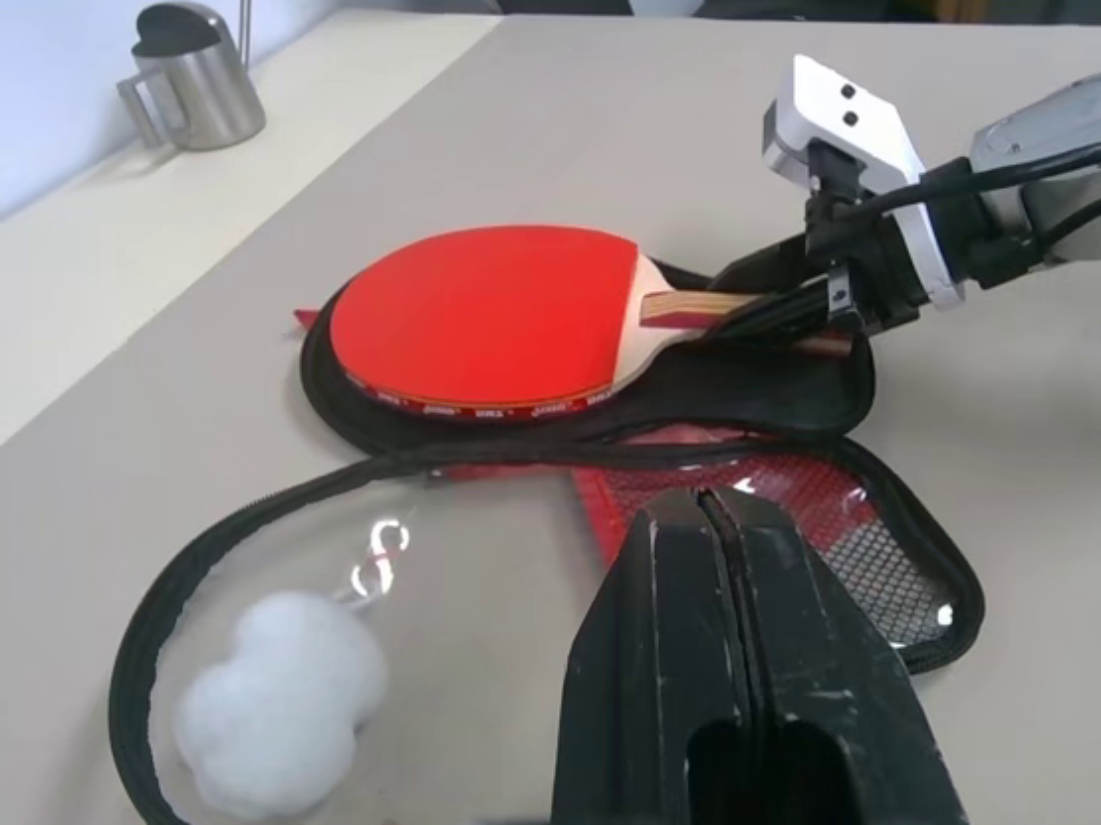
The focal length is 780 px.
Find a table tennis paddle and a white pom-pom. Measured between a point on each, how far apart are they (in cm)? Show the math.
Table tennis paddle: at (518, 322), depth ≈ 36.6 cm
White pom-pom: at (270, 718), depth ≈ 22.2 cm
Difference in the image plane ≈ 14.6 cm
Depth difference = 36.6 − 22.2 = 14.4 cm
Total distance = √(difference in the image plane² + depth difference²) = √(14.6² + 14.4²) = 20.5 cm
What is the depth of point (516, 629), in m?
0.276
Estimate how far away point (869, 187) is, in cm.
29.3
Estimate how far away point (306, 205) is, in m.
0.513
